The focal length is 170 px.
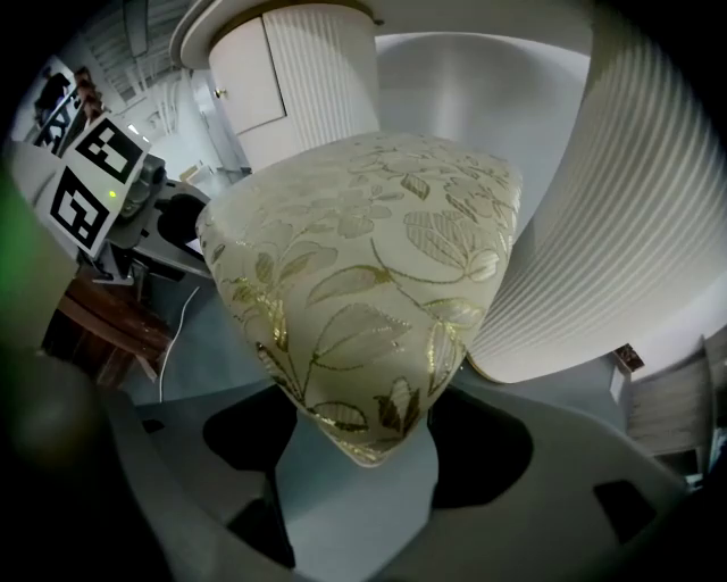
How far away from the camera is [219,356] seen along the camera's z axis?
439 millimetres

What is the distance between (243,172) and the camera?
1.74 meters

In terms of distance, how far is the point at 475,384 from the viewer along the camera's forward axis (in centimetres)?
37.8

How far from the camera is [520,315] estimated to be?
0.763 ft

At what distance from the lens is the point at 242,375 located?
1.331ft

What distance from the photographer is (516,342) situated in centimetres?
25.4

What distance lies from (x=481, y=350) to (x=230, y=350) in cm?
71.4

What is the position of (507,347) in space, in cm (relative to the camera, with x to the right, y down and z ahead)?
(29.2, 11.1, 27.8)

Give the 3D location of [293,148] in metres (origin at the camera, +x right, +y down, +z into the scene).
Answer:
(-0.144, -0.302, 0.285)

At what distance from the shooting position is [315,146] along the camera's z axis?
0.959 ft

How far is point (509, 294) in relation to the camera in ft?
0.84

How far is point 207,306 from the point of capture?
0.56 meters

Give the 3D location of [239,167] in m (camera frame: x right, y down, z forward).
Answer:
(-1.658, -1.676, 1.715)
